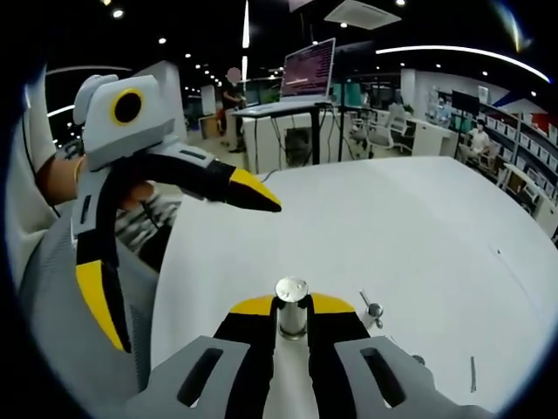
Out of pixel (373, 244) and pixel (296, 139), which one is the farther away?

Pixel (296, 139).

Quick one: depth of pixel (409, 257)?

Approx. 22.1 cm.

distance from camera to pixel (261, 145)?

Approx. 188.2 cm.

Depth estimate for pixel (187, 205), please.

Approx. 37.3 cm.

